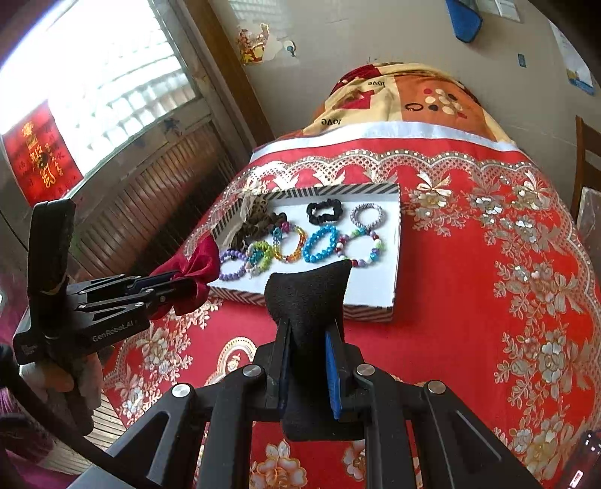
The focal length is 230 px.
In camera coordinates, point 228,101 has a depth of 67.7 cm.
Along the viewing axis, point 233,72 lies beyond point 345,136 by 15.2 cm.
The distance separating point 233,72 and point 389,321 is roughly 96.0 cm.
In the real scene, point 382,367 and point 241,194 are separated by 51.6 cm, point to point.
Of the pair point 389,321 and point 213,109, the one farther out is point 213,109.
